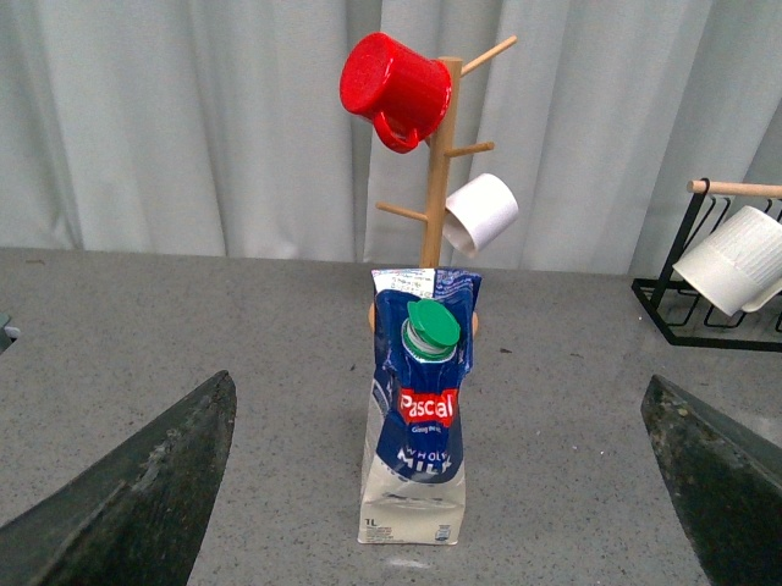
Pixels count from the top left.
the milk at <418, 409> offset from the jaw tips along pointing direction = 4.6 in
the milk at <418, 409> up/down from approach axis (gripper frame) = down by 4.5 in
